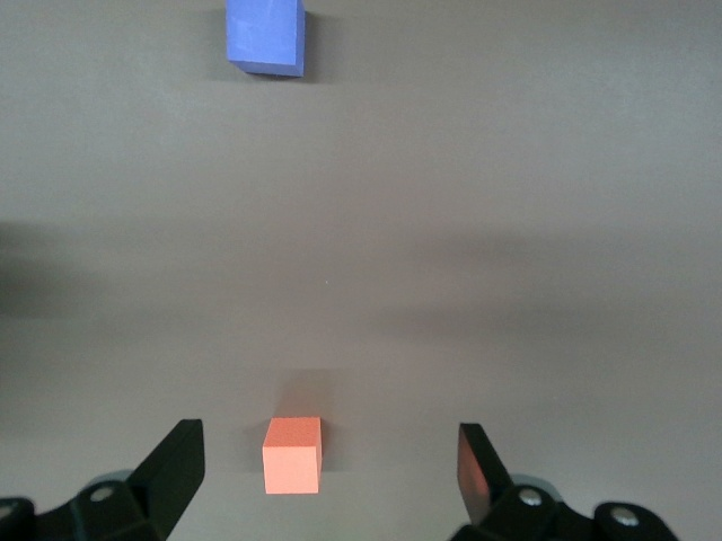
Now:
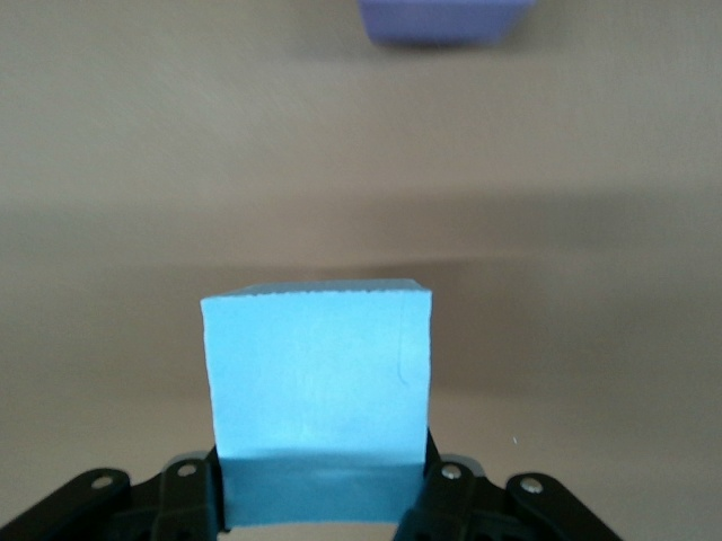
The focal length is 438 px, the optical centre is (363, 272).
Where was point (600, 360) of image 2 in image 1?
[366, 236]
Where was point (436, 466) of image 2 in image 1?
on the gripper
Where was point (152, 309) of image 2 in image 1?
[130, 205]
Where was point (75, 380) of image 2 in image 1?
[84, 246]
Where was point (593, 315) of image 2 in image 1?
[360, 212]
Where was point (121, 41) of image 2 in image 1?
[119, 64]
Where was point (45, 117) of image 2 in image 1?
[76, 100]
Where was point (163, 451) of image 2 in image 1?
[133, 290]
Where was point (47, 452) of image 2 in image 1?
[65, 291]
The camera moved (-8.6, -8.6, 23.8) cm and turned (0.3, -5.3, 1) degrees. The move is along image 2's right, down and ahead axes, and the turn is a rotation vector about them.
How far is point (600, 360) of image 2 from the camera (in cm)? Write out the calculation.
In image 1: (366, 236)
Lens distortion: small
Without the rotation = (366, 236) rotated by (-0.3, 5.3, -1) degrees = (406, 238)
Shift in x = 406 − 600 = -194 px
Pixels from centre = 406 − 363 = 43 px
Depth = (focal length × move right − pixels from centre × move ahead) / shift = (438 × (-8.6) − 43 × 23.8) / (-194) = (-3766.8 − 1023.4) / (-194) = -4790.2 / (-194) = 24.7 cm
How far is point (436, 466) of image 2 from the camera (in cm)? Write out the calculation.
In image 1: it moves with the camera, so can't triangulate
Estimated depth ≈ 11.5 cm
